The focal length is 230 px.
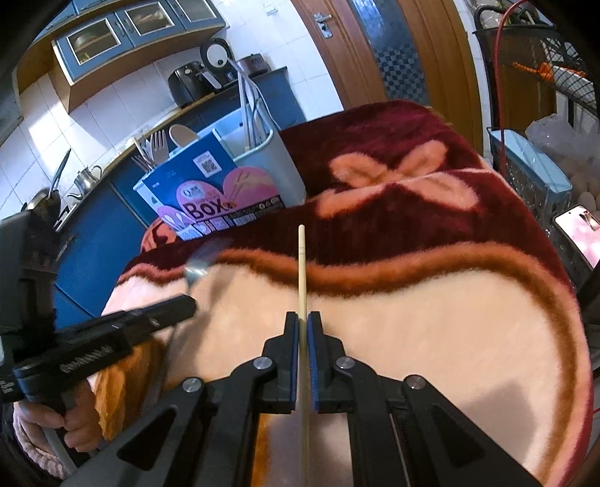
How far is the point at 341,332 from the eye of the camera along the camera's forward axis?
12.2 cm

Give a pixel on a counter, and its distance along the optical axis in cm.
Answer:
[113,210], 56.0 cm

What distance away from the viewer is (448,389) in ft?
0.256

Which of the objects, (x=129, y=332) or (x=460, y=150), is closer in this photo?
(x=129, y=332)

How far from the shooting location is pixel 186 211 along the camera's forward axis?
23.8 cm

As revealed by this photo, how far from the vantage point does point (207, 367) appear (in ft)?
0.461

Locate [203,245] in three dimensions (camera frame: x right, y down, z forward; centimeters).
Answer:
(-11.4, -1.7, 25.1)

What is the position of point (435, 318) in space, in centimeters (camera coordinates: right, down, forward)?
(7.1, 3.0, 10.3)

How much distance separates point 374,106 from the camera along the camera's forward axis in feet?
1.180

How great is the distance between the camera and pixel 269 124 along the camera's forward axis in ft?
0.646

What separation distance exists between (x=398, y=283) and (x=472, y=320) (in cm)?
4.9

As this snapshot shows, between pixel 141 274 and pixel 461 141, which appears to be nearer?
pixel 461 141

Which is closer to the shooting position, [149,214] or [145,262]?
[145,262]

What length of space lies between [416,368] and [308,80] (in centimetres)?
157.5

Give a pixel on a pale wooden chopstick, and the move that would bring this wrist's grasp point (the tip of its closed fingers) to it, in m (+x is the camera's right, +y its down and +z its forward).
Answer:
(301,262), offset (-0.001, -0.035, 0.024)

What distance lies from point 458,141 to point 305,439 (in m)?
0.308

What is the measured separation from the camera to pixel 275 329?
0.141 metres

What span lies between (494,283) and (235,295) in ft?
0.591

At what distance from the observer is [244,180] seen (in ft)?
0.668

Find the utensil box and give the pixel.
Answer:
[221,187]
